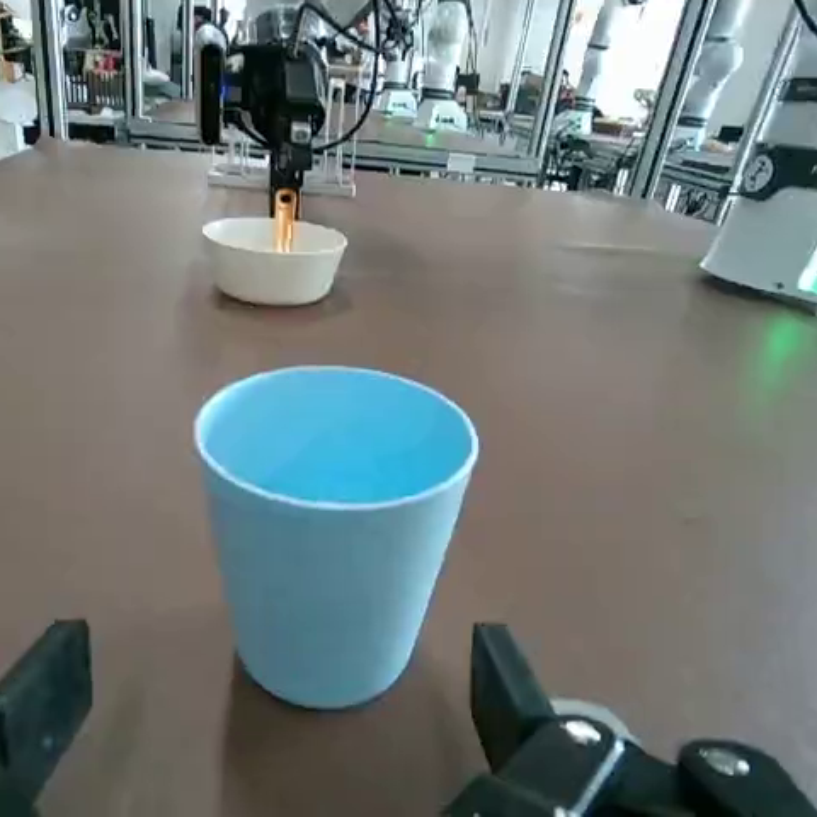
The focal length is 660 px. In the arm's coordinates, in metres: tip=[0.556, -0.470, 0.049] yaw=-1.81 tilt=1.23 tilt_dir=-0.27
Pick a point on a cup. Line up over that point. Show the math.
Cup: at (337, 555)
Going straight down, the gripper lands at: (274, 768)
Error right in the picture ~ 0.011 m
Error up in the picture ~ 0.009 m
Picture right, in the arm's axes = (cos(yaw), sin(yaw)) = (cos(-1.81), sin(-1.81)) = (-0.237, -0.972)
Picture up, in the arm's axes = (-sin(yaw), cos(yaw)) = (0.972, -0.237)
Move = error right * picture right + error up * picture up = 0.011 * (-0.237, -0.972) + 0.009 * (0.972, -0.237) = (0.006, -0.013) m
Goal = tip + move = (0.556, -0.470) + (0.006, -0.013) = (0.562, -0.483) m
Distance to move = sqrt(0.006**2 + (-0.013)**2) = 0.014 m
Lined up before the move (within 0.02 m)? 0.014 < 0.02, so yes
